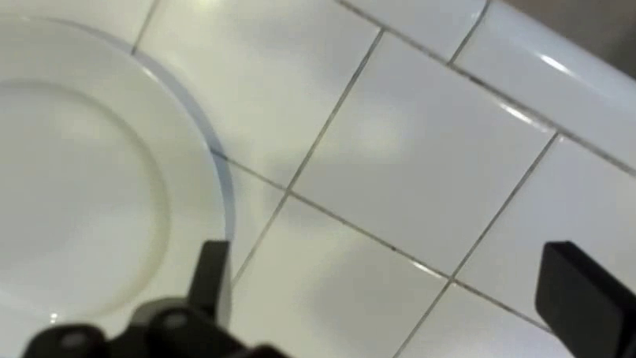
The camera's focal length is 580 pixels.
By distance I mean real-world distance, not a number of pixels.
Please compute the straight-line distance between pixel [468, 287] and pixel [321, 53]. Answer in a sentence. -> Pixel [468, 287] and pixel [321, 53] sit about 0.164 m from each other.
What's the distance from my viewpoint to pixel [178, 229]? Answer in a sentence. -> The distance from the camera to pixel [178, 229] is 0.327 m.
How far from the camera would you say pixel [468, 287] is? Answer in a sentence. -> The range from the camera to pixel [468, 287] is 0.352 m.
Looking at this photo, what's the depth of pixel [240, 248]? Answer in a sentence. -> The camera is separated from pixel [240, 248] by 0.342 m.
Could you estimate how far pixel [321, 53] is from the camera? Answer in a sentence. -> Relative to the camera, pixel [321, 53] sits at a depth of 0.312 m.
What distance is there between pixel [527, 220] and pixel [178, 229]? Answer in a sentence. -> Measured point to point, pixel [527, 220] and pixel [178, 229] are 0.201 m apart.
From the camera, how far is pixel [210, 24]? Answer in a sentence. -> In camera coordinates, pixel [210, 24] has a depth of 0.306 m.
